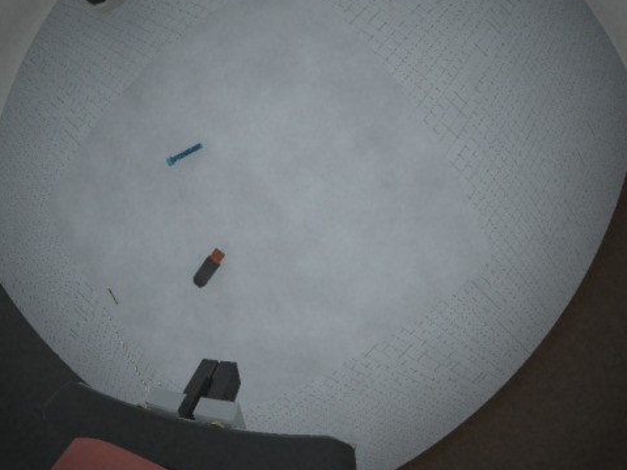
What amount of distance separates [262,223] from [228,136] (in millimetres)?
89

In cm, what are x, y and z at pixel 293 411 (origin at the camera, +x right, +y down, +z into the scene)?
(-2.7, 24.3, 30.7)

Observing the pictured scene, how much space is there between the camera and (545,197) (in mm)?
248

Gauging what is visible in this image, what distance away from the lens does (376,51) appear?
0.212 meters

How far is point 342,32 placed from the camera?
0.678 ft

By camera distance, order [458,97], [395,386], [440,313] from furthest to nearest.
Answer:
[395,386], [440,313], [458,97]

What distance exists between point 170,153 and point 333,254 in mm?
193

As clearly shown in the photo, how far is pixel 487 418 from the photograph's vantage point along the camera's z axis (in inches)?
12.44

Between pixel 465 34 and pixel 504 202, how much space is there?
0.200 m

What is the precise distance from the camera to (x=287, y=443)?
6.4cm

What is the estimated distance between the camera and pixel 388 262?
0.853 feet

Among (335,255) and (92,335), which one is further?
(92,335)

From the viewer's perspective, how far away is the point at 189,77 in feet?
0.699

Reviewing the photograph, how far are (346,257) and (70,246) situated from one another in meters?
0.359

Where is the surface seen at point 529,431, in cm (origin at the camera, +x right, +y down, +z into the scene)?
(33.7, 30.7, 23.0)

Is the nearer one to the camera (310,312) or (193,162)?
(193,162)

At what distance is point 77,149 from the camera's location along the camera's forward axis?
22.2 centimetres
